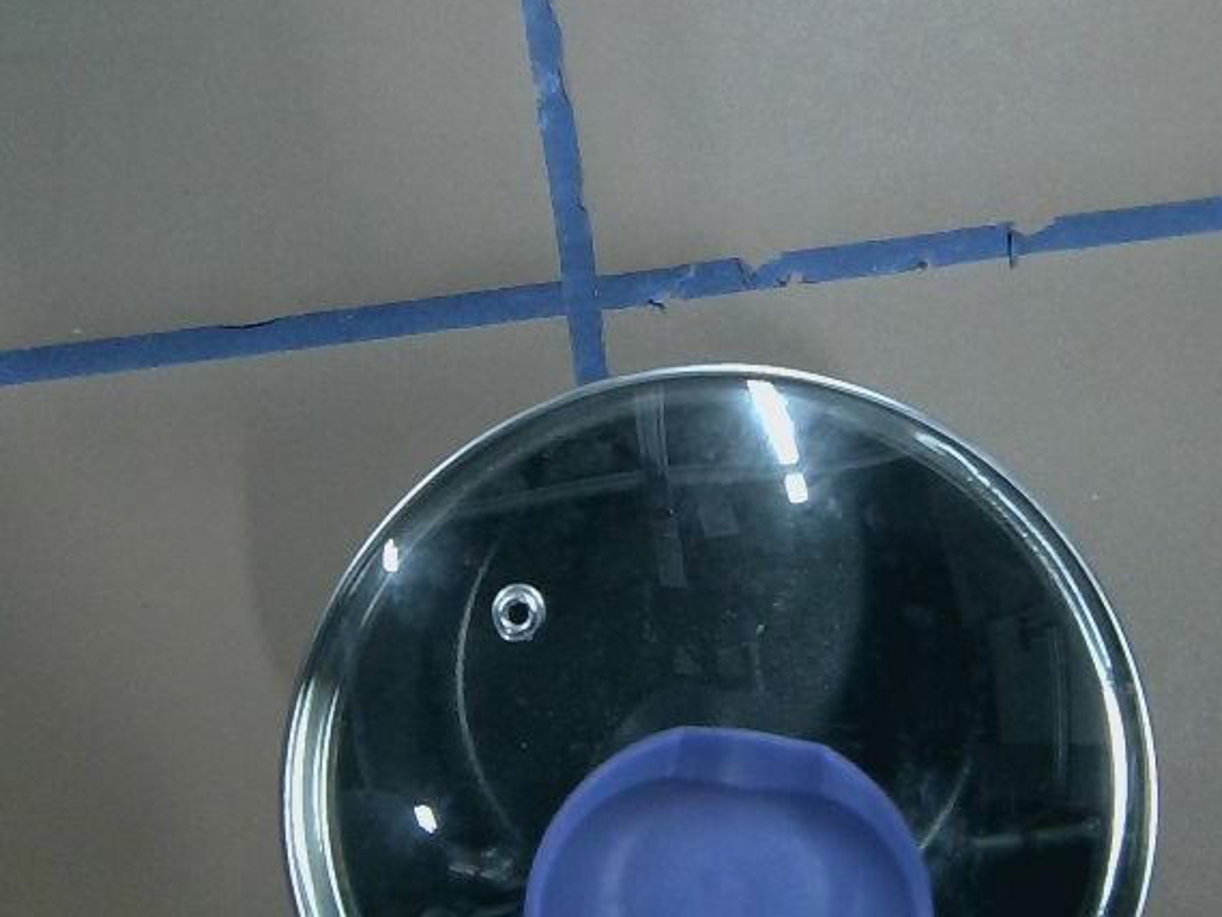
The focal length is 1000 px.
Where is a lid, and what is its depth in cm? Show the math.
Location: (718, 546)
Edges: (314, 642), (1124, 642)
Size in pixels = 1124 - 314 = 810 px
True size ≈ 17.3 cm
Distance from the camera = focal length · true size / size in pixels = 1000 · 17.3 / 810 = 21.4 cm
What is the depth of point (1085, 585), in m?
0.214
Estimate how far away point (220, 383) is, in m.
0.290
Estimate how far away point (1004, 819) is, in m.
0.219
